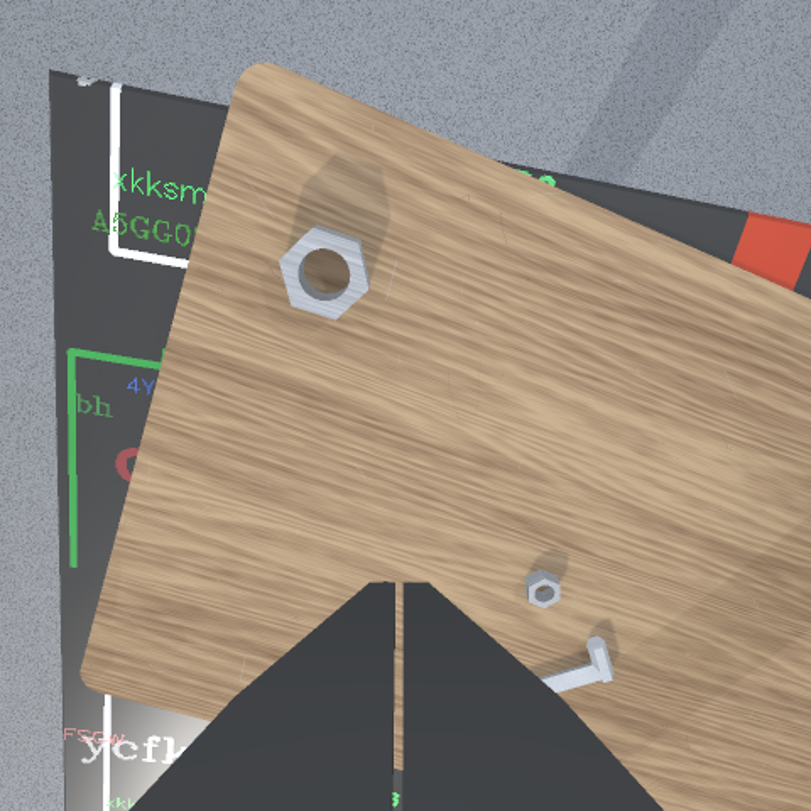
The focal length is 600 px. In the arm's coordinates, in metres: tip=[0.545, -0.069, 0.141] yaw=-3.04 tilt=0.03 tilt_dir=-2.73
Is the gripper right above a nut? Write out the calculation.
Nut: at (306, 291)
Spot straight below the gripper: (390, 323)
Gap right in the image ≈ -0.034 m
Gap up in the image ≈ 0.017 m
Image right, in the arm's axes = (cos(yaw), sin(yaw)) = (cos(-3.04), sin(-3.04)) = (-0.995, -0.101)
Image up, in the arm's axes = (-sin(yaw), cos(yaw)) = (0.101, -0.995)
Move = gap right × image right + gap up × image up = -0.034 × (-0.995, -0.101) + 0.017 × (0.101, -0.995) = (0.036, -0.013) m
New position = tip + move = (0.545, -0.069) + (0.036, -0.013) = (0.581, -0.082) m
Length of the move = √(0.036² + (-0.013)²) = 0.038 m
Lined up (within 0.02 m)? 0.038 ≥ 0.02, so no
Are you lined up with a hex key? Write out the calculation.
Hex key: at (585, 671)
Spot straight below the gripper: (390, 323)
Gap right in the image ≈ 0.106 m
Gap up in the image ≈ -0.193 m
Image right, in the arm's axes = (cos(yaw), sin(yaw)) = (cos(-3.04), sin(-3.04)) = (-0.995, -0.101)
Image up, in the arm's axes = (-sin(yaw), cos(yaw)) = (0.101, -0.995)
Move = gap right × image right + gap up × image up = 0.106 × (-0.995, -0.101) + (-0.193) × (0.101, -0.995) = (-0.125, 0.181) m
New position = tip + move = (0.545, -0.069) + (-0.125, 0.181) = (0.420, 0.112) m
Length of the move = √((-0.125)² + 0.181²) = 0.220 m
Lined up (within 0.02 m)? 0.220 ≥ 0.02, so no
